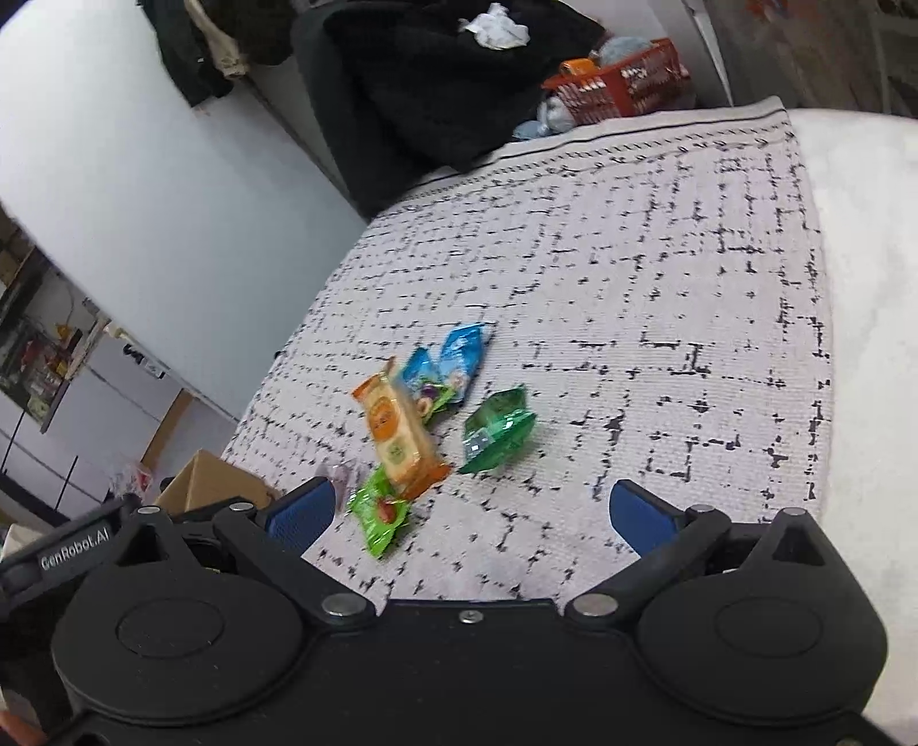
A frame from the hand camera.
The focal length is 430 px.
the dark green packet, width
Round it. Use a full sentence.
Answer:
The estimated width of the dark green packet is 3 cm.
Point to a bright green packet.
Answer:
<379, 514>
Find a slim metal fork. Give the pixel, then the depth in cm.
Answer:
This photo doesn't show any slim metal fork.
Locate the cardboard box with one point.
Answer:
<213, 482>
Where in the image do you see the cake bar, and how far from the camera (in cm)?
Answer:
<396, 431>, 29 cm
